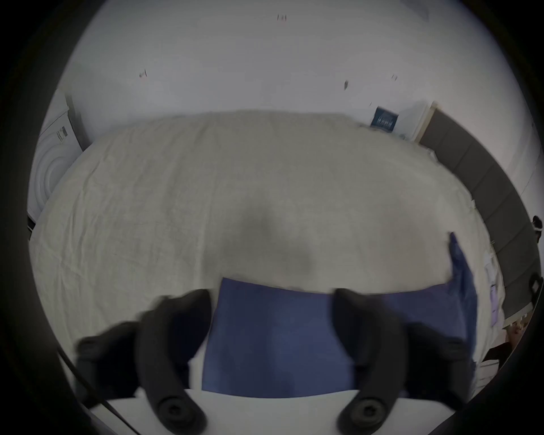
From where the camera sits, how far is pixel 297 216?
0.803 feet

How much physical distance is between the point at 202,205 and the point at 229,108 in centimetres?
62.1

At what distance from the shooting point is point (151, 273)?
0.552 feet

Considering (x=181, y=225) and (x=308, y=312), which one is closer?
(x=308, y=312)

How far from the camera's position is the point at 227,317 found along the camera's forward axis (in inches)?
6.14

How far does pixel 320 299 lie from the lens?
175 mm

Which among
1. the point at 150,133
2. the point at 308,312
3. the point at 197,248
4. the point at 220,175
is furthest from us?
the point at 150,133

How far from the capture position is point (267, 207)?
0.818 ft

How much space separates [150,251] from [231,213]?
13.8cm

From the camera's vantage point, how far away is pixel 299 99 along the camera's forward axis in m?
0.61

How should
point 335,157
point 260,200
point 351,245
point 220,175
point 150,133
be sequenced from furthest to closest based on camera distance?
point 150,133 → point 335,157 → point 220,175 → point 260,200 → point 351,245

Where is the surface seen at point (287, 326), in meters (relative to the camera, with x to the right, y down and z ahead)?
(0.017, 0.124, 0.155)

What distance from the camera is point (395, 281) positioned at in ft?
0.63

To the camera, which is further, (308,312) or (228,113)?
(228,113)

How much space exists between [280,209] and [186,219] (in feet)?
0.48

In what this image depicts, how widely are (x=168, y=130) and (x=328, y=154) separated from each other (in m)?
0.52

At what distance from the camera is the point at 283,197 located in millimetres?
264

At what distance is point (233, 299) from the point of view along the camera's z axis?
0.17 meters

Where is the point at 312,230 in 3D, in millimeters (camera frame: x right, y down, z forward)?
(60, 18, 233)

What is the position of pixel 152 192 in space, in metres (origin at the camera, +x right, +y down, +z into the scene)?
(-0.228, -0.049, 0.247)

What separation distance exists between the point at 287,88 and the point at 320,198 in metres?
0.62

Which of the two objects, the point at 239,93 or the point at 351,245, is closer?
the point at 351,245

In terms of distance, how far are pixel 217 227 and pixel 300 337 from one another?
0.18m
